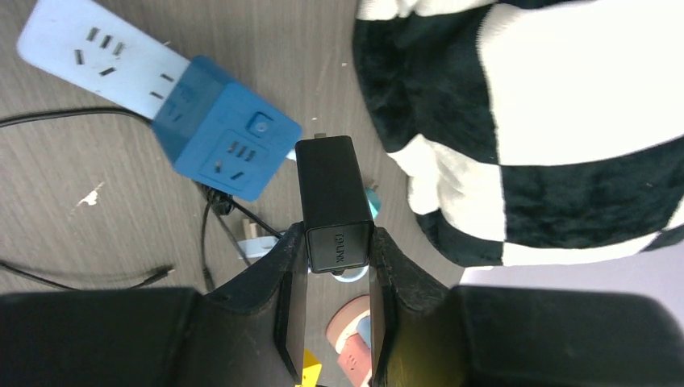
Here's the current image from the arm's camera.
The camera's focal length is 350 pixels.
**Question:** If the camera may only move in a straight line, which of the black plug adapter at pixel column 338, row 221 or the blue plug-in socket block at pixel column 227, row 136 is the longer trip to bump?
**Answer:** The blue plug-in socket block.

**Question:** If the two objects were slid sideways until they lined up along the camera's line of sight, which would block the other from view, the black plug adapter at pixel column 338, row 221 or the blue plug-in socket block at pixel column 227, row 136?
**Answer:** The black plug adapter.

